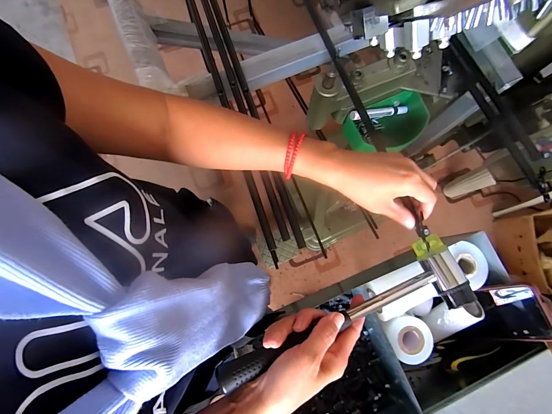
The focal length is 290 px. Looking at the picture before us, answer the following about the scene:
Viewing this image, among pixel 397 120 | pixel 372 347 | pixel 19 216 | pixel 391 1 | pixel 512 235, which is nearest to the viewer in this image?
pixel 19 216

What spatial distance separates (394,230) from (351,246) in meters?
0.200

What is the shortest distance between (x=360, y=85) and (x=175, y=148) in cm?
30.7

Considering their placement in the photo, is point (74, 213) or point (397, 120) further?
point (397, 120)

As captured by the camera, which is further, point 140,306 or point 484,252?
point 484,252

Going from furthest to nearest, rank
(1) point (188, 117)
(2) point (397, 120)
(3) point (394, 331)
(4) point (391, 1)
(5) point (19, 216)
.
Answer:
1. (2) point (397, 120)
2. (3) point (394, 331)
3. (1) point (188, 117)
4. (4) point (391, 1)
5. (5) point (19, 216)

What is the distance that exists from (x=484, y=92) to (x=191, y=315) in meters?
0.507

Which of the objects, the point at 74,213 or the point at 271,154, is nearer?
the point at 74,213

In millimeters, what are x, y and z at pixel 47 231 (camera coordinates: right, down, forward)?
(-112, 12, 141)

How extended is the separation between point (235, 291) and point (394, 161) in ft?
0.733

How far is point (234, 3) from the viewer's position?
152.9 centimetres

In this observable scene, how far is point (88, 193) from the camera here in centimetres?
16.7

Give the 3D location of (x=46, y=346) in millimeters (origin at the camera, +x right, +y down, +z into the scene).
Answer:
(-116, 71, 146)

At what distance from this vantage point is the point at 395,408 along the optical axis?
460 millimetres

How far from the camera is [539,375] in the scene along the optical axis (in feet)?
1.253

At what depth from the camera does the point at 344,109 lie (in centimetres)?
49.5

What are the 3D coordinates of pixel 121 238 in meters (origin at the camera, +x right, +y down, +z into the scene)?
(-0.096, 0.020, 0.179)

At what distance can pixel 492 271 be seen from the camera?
43.9 centimetres

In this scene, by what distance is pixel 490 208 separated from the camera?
1.351 m

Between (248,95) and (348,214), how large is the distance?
87.2 centimetres

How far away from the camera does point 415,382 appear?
19.60 inches

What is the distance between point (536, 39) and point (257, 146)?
0.409 meters

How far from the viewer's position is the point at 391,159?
0.980 ft
